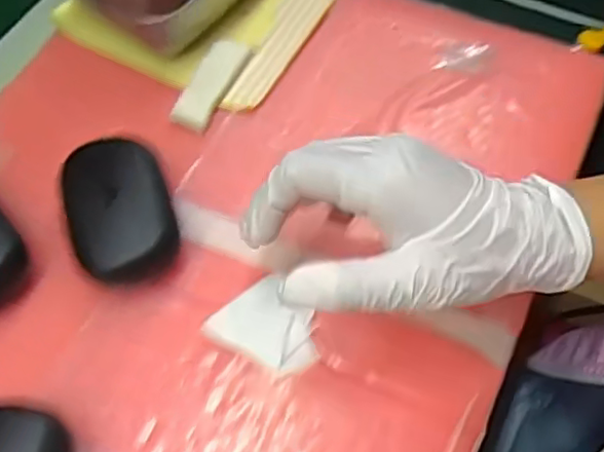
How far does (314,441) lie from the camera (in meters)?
0.306

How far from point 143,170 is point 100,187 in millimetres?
25

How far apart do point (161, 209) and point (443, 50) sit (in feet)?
0.703

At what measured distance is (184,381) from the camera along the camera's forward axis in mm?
319

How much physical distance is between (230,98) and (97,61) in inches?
3.67

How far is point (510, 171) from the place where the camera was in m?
0.396

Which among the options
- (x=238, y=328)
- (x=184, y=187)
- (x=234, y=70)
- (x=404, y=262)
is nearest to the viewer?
(x=404, y=262)

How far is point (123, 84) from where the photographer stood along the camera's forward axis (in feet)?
1.349

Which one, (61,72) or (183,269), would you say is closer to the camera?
(183,269)

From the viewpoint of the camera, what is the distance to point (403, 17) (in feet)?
1.452

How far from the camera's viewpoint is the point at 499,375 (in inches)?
12.69

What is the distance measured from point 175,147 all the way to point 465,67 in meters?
0.193

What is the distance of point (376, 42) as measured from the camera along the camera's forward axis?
0.434 m

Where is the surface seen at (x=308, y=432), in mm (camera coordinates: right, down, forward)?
(3, 99, 308)

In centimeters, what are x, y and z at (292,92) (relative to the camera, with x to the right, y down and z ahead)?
(-0.6, -8.5, 40.8)

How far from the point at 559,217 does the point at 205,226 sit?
183 millimetres

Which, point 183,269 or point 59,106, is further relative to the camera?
point 59,106

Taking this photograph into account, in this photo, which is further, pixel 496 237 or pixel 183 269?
pixel 183 269

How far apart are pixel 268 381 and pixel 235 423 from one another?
0.025 m

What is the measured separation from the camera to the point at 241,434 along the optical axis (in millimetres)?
306

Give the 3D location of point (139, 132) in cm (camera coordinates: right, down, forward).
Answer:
(-10.1, -5.8, 39.5)

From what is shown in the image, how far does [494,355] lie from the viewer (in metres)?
0.326

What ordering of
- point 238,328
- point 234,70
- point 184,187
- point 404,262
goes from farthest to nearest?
point 234,70
point 184,187
point 238,328
point 404,262
